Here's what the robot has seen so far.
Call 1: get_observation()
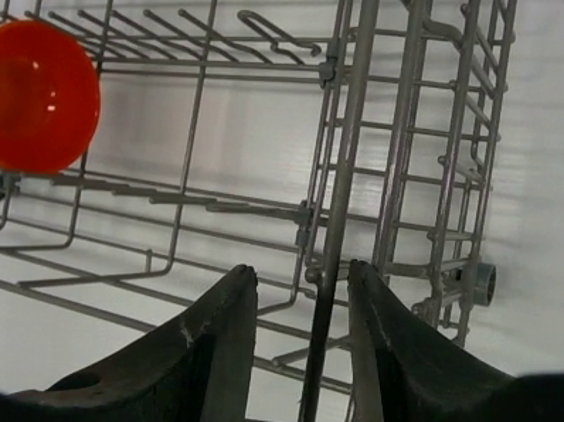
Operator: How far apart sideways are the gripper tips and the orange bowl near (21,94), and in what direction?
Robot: Left: 223 mm
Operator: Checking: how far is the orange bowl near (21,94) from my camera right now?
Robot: 426 mm
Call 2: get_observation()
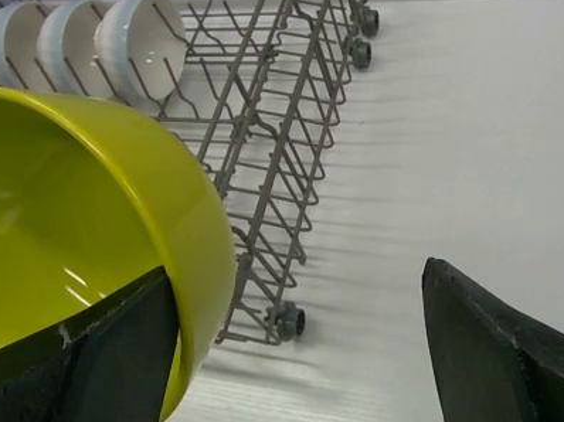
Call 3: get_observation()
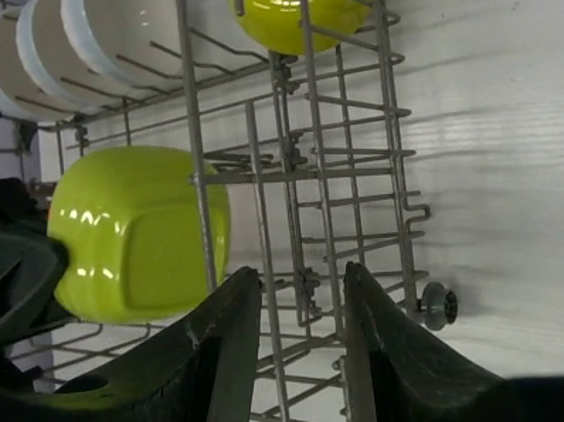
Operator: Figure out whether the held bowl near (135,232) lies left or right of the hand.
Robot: Left
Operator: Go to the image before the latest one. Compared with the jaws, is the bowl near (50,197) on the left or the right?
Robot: Left
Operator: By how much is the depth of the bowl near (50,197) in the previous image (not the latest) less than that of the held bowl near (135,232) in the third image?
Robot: 71 mm
